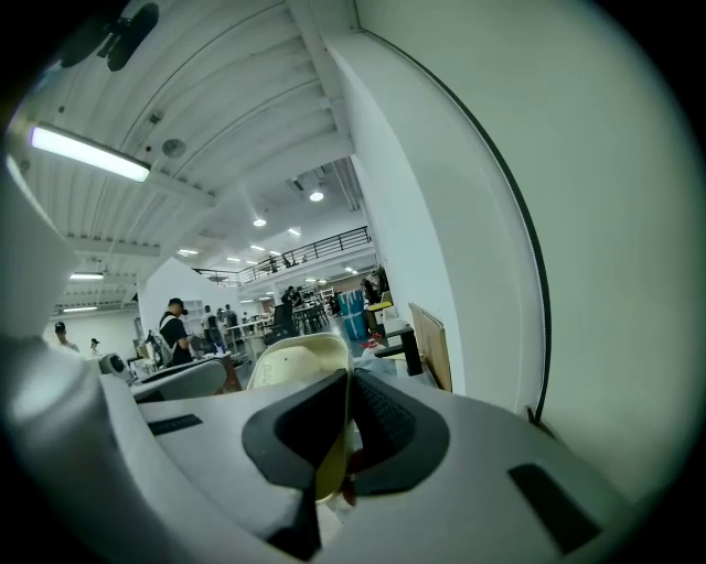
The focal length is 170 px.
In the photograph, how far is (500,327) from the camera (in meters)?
0.286

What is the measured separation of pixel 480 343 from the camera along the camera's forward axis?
29.5cm

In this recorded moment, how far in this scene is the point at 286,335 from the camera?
2639mm

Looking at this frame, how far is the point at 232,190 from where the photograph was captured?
1.702m

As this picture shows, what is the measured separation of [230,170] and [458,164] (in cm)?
235.5

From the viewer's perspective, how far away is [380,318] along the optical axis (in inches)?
104.92

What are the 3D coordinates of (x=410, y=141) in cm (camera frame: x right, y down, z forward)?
(13.7, -34.1, 31.8)

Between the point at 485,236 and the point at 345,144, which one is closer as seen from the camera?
the point at 485,236

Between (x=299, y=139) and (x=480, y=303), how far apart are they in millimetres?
2229

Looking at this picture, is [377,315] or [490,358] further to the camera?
[377,315]

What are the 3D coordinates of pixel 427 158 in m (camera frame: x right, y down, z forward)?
(0.169, -0.289, 0.312)

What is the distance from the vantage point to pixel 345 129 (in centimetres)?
140.1

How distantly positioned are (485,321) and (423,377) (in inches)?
13.84

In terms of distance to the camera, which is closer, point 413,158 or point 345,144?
point 413,158

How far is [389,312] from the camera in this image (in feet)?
8.144

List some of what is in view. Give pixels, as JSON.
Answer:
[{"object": "cream dish", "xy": [290, 370]}]

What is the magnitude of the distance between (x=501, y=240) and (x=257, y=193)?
7.964 feet

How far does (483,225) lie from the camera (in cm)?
29.3
